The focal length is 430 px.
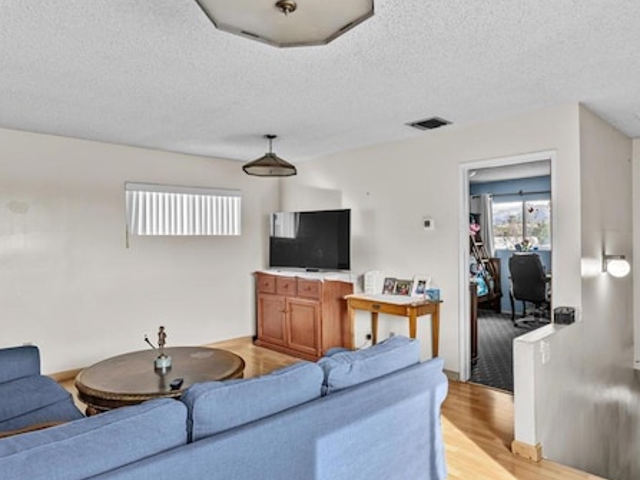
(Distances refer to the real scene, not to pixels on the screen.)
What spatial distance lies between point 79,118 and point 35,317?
1.94 m

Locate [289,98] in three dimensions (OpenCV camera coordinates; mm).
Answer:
(-226, -1051, 3166)

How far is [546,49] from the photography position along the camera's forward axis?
2401 mm

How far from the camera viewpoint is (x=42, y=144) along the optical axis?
161 inches

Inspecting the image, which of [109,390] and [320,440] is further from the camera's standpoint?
[109,390]

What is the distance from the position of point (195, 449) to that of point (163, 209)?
398cm

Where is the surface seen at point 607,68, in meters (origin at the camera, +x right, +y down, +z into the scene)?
(1.77, -1.06, 2.68)

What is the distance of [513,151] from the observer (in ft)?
12.2

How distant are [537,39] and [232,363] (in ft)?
8.87

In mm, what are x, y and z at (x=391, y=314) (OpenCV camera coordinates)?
(679, 709, 4152)

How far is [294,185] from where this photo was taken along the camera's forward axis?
19.3 ft

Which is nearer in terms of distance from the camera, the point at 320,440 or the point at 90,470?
the point at 90,470

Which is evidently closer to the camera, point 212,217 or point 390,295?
point 390,295

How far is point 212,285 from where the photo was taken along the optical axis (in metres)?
5.40

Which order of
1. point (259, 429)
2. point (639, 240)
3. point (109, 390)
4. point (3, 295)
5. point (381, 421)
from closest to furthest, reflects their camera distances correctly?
point (259, 429) < point (381, 421) < point (109, 390) < point (3, 295) < point (639, 240)

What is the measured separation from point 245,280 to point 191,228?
41.1 inches

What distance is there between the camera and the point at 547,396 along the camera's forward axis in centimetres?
290

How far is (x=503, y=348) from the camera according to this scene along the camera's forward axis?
526 cm

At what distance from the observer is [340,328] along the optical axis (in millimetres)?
4817

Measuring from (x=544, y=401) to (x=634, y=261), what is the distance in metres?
2.75

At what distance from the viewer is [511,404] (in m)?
3.51

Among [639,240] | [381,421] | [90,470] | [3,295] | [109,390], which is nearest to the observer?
[90,470]

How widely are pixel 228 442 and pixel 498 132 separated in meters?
3.43
